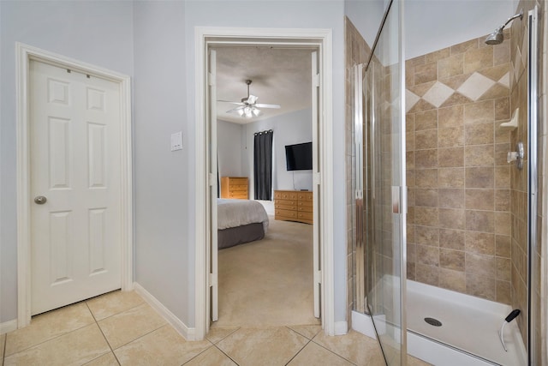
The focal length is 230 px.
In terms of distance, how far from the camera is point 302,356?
1349 mm

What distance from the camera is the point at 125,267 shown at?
212cm

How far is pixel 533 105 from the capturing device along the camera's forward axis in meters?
1.00

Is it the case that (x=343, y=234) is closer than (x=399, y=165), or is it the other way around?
(x=399, y=165)

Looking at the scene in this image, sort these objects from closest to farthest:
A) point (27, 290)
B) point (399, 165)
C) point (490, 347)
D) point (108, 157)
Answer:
point (399, 165) → point (490, 347) → point (27, 290) → point (108, 157)

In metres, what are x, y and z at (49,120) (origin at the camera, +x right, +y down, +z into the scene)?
(-1.75, -0.49, 1.79)

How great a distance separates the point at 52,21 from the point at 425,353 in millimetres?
3361

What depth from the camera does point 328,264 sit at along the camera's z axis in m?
1.52

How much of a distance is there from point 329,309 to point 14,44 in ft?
9.22

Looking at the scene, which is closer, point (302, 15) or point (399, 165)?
point (399, 165)

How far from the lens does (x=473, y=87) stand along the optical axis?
182 centimetres

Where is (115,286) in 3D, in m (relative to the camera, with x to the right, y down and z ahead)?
(-1.46, 0.95, 2.11)

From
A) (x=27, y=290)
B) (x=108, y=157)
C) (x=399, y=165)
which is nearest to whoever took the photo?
(x=399, y=165)

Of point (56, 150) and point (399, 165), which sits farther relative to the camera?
point (56, 150)

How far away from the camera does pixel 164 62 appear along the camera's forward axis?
1698 millimetres

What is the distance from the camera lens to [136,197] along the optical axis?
2.11 m

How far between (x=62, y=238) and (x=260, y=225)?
2613 millimetres

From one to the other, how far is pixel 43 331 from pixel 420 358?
7.94ft

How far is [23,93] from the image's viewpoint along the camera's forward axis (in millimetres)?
1610

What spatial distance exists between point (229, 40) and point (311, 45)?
0.55 m

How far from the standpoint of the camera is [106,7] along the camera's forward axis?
1992 millimetres

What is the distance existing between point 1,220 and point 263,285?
6.64 ft

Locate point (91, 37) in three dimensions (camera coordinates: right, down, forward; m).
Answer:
(-1.53, -1.22, 1.93)
